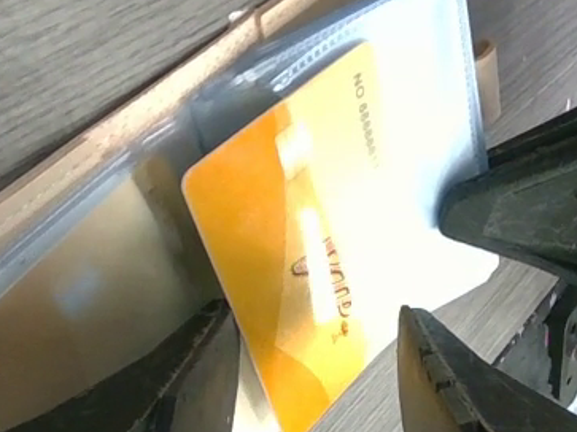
1. The surface at (178, 350) is how far from the camera?
11.2 centimetres
2. What is the distance between the surface at (178, 350) and the surface at (271, 2), measured point to point?
7.3 centimetres
3. Do you think the surface at (207, 161) or the surface at (325, 340) is closer to the camera?
the surface at (207, 161)
4. How far is the surface at (271, 2) from where the picture was taken?
14.2 centimetres
5. Of the surface at (496, 420) and the surface at (224, 70), which has the smaller depth?
the surface at (496, 420)
6. Give me the range from the camera to the surface at (193, 324).
12.6 centimetres
7. Roughly how far is the surface at (207, 161) from the surface at (325, 340) in the actual scene?
6.1 centimetres
8. how far is it the surface at (193, 324) to the surface at (224, 70)
5.0 centimetres
